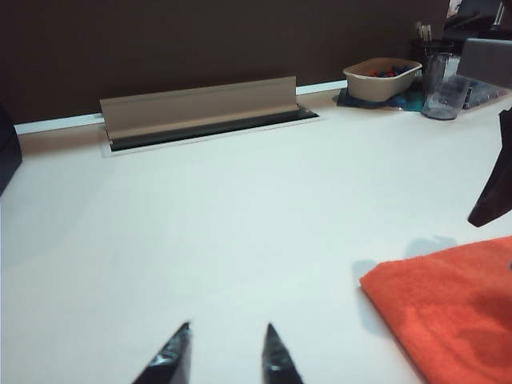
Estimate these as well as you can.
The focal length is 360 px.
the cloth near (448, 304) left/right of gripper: right
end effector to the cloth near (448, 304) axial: 140 millimeters
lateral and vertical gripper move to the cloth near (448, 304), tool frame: 150 millimeters to the right; 131 millimeters down
